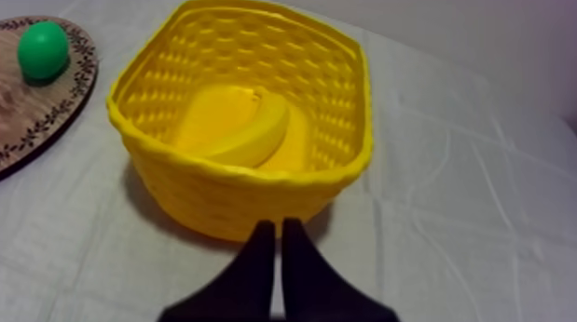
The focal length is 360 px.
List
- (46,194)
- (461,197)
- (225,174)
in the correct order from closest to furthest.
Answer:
(225,174)
(46,194)
(461,197)

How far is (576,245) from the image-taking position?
39.2 centimetres

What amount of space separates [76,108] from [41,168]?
8.2 centimetres

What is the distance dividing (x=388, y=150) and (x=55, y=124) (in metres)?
0.36

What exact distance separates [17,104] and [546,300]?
63.0cm

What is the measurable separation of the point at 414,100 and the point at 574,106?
0.48 metres

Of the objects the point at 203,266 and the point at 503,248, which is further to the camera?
the point at 503,248

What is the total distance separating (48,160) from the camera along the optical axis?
281 millimetres

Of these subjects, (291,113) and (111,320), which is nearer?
(111,320)

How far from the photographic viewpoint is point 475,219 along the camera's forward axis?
1.219 ft

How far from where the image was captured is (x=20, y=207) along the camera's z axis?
0.798ft

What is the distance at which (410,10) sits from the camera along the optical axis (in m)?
0.57

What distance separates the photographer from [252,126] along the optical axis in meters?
0.36

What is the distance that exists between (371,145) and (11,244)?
28.7 centimetres

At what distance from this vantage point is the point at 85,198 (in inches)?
10.61

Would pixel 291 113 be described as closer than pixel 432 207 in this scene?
No

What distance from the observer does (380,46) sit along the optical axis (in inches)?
22.50

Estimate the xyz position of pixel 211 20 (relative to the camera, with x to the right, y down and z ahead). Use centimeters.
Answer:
(-7.8, -14.2, 33.9)

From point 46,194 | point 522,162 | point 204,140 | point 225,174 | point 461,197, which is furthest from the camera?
point 522,162

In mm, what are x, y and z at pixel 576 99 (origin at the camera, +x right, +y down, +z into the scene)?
(639, -140, 610)

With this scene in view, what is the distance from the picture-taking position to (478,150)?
1.504ft

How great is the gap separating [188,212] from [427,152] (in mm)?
305

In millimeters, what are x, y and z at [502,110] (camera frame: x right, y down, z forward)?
(384, -92, 564)
